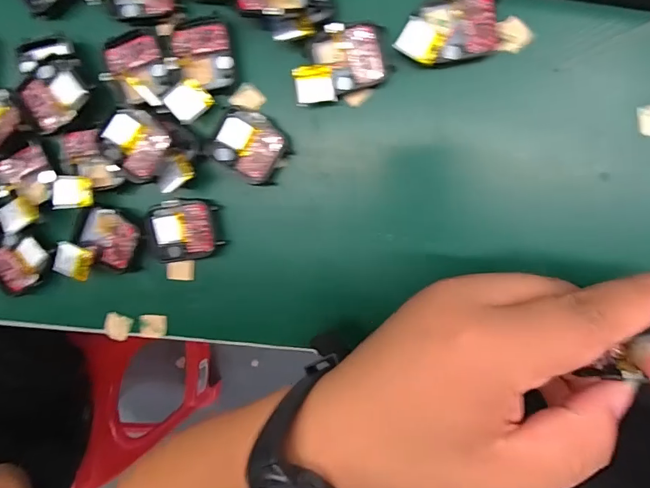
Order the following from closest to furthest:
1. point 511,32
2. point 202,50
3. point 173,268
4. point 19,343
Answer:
point 511,32 < point 202,50 < point 173,268 < point 19,343

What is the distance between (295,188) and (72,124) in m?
0.139

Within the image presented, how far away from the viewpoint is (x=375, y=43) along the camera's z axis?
0.756 ft

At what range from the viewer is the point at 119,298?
0.961 ft

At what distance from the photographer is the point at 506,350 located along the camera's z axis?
14.0cm

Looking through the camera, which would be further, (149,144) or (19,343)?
(19,343)

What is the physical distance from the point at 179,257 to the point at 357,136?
0.136m

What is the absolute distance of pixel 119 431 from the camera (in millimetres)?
770

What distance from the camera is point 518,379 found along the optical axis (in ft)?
0.453

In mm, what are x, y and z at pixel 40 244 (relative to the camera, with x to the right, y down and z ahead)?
(-187, -1, 291)

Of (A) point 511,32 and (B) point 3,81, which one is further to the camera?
(B) point 3,81

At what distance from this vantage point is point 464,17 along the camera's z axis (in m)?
0.222

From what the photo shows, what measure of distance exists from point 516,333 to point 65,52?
0.979ft

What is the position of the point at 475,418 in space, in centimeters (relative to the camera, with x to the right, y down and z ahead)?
(5.1, 5.8, 14.2)

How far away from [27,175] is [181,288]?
0.405 ft

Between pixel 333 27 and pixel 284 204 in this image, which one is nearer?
pixel 333 27

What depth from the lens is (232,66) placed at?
25.0 cm

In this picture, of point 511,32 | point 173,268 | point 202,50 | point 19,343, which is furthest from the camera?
point 19,343

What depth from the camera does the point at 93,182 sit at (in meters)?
0.272

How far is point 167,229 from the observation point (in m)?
0.272

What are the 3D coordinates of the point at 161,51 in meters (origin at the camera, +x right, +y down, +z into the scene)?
(-0.098, -0.117, 0.251)

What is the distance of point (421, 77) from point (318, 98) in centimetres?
6.5

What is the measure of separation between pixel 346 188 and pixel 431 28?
10.5cm
